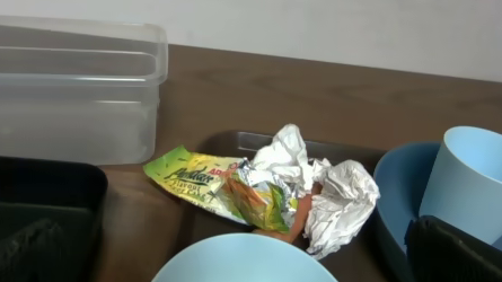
Is the light-blue cup at x=487, y=181 less than 13 cm from where the fingers end? (yes/no) No
